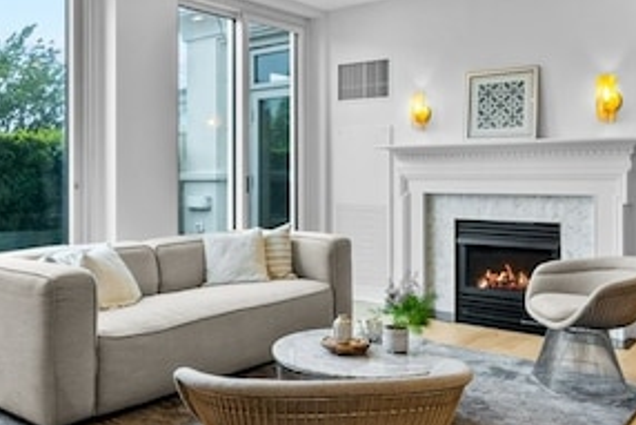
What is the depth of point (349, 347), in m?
2.939
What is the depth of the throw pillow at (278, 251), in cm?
444.1
